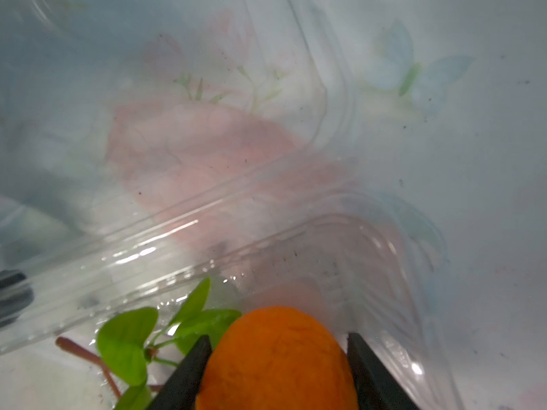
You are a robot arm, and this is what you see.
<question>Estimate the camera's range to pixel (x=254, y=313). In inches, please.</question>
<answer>3.4 inches</answer>
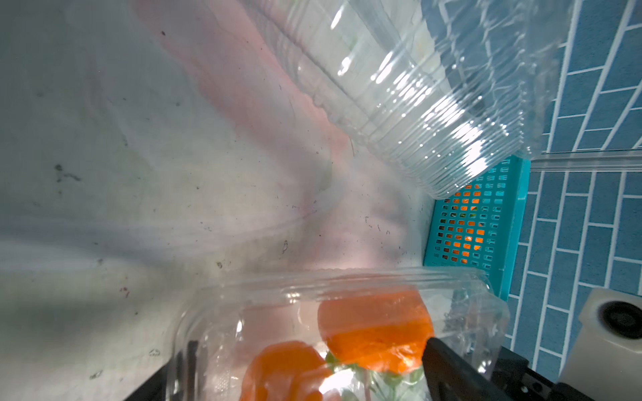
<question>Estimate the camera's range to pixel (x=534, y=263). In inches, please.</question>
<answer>22.1 inches</answer>
